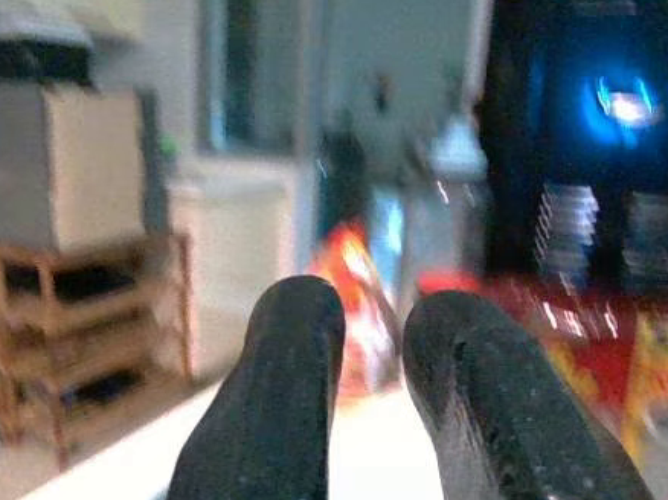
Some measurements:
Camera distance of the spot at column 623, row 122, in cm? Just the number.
60.4
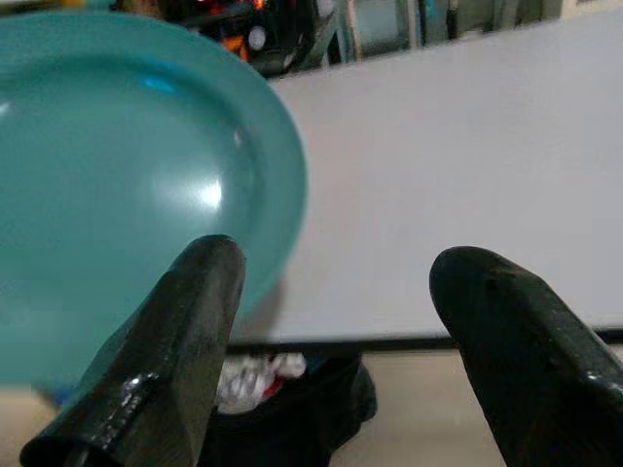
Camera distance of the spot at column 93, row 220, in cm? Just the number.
18.4
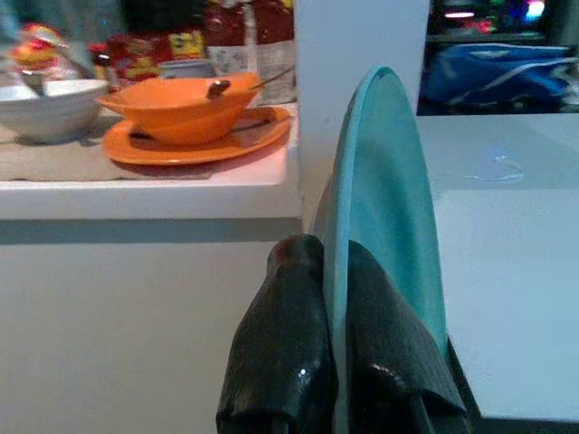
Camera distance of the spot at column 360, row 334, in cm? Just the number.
6.0
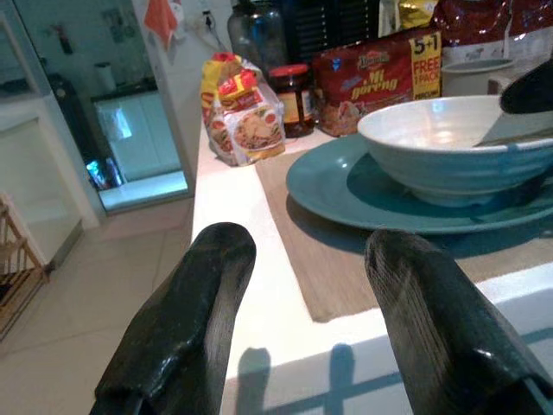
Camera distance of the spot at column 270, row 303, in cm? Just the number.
22.5
